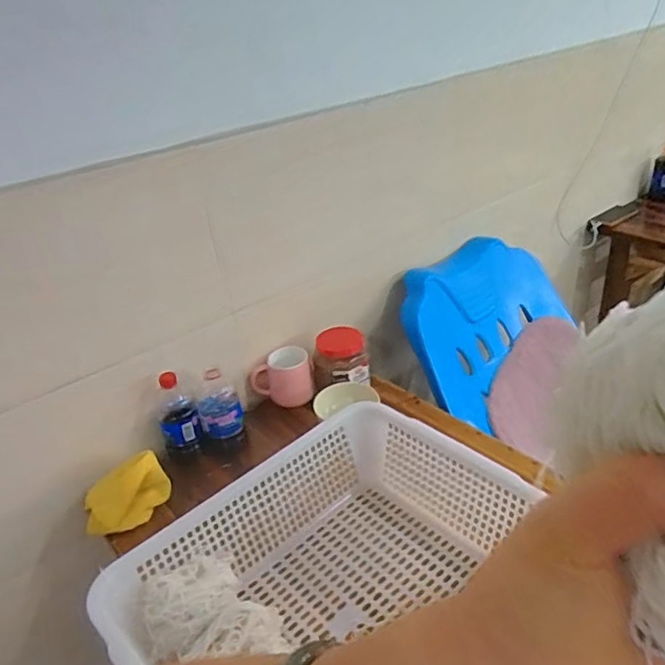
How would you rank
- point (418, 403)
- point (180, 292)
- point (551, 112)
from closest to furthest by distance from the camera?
point (180, 292), point (418, 403), point (551, 112)

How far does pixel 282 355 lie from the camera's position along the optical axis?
1122 millimetres

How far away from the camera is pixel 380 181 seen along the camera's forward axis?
1.230 m

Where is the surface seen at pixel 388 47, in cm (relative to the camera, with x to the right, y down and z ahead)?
(12.6, -64.5, 129.8)

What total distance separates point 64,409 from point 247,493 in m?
0.332

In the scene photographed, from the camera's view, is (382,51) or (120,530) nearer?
(120,530)

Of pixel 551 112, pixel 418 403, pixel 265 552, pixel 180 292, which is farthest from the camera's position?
pixel 551 112

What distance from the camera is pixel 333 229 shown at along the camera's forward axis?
1206 mm

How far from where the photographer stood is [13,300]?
82.3 cm

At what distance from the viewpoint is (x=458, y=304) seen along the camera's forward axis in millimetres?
1297

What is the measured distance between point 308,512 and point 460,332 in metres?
0.603

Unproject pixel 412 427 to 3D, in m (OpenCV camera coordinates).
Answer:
(0.122, 0.145, 0.875)

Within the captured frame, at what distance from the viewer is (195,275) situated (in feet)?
3.310

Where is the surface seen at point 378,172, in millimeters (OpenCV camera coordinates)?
(98, -340, 1217)

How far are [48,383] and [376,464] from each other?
518mm

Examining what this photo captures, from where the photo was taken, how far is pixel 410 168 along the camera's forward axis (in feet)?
4.124

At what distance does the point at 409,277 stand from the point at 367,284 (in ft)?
0.312

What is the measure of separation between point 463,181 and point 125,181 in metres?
0.849

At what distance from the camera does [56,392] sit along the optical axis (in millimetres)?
878

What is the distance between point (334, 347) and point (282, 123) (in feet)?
1.366

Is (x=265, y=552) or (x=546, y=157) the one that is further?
(x=546, y=157)

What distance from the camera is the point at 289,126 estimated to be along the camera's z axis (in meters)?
1.024
